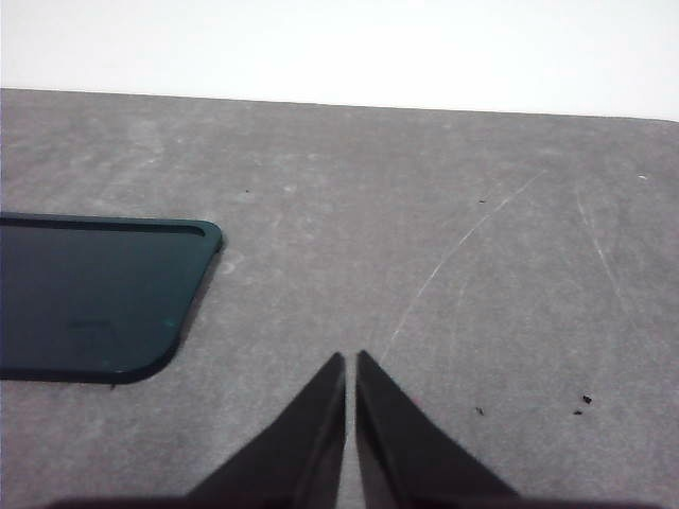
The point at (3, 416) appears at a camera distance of 237 mm.
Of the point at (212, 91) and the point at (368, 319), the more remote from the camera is the point at (212, 91).
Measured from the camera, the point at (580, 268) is 372 mm away.
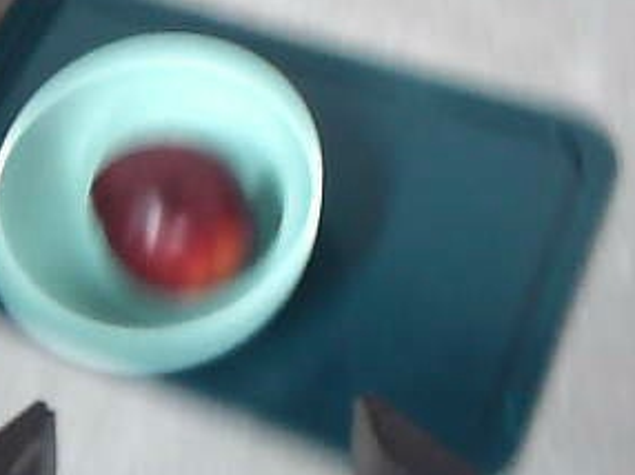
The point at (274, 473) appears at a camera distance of 369 mm.
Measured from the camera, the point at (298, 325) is 385 mm away.
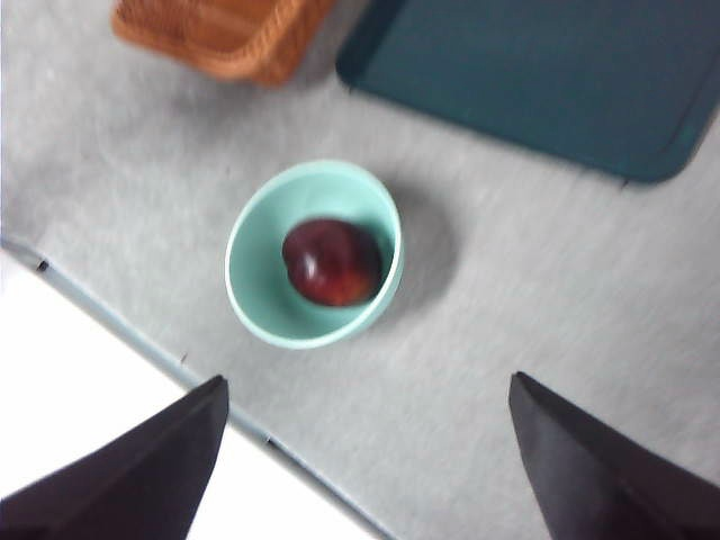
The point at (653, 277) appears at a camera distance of 292 mm.
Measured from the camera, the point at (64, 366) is 426 mm away.
